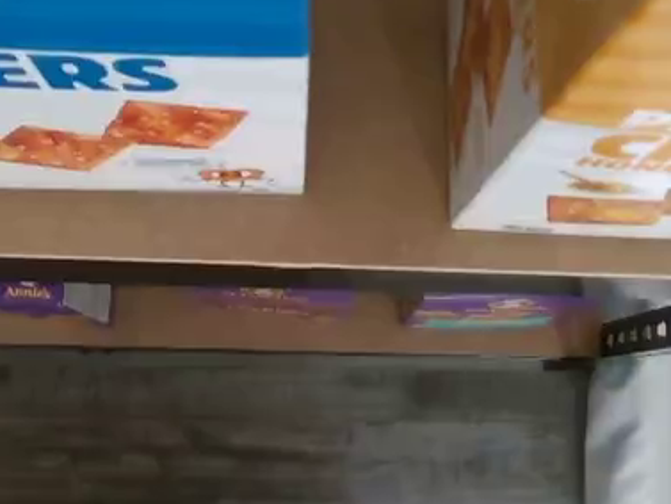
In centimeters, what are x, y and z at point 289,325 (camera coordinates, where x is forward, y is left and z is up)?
(97.8, 4.2, -6.7)

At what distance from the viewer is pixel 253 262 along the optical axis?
321 mm

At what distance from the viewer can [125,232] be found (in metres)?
0.320

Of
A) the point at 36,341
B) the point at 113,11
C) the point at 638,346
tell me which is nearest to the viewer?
the point at 113,11

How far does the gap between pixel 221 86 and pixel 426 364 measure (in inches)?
33.40

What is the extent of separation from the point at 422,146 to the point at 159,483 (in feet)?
2.503

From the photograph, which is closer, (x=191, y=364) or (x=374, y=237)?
(x=374, y=237)

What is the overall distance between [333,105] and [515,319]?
59.9cm

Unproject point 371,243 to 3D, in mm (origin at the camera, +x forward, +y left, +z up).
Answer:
(321, -11, 3)

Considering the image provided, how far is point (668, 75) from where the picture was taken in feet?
0.534

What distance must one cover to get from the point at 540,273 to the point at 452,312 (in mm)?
533

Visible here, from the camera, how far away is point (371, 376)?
1037 mm

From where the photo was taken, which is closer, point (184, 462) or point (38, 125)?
point (38, 125)

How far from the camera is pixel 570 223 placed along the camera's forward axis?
0.293m

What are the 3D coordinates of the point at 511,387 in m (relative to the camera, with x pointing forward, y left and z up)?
(1.037, -0.170, -0.130)

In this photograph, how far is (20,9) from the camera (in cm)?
17.3

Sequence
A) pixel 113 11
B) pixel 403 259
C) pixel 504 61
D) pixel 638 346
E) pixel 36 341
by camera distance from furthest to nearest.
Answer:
pixel 36 341 > pixel 638 346 > pixel 403 259 > pixel 504 61 > pixel 113 11

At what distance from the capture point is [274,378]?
1.035m

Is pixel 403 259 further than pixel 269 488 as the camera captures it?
No

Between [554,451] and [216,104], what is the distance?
2.848ft

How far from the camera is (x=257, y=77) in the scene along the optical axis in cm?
20.4

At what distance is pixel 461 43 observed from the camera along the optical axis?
28.8 cm

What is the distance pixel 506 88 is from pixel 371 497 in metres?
0.840
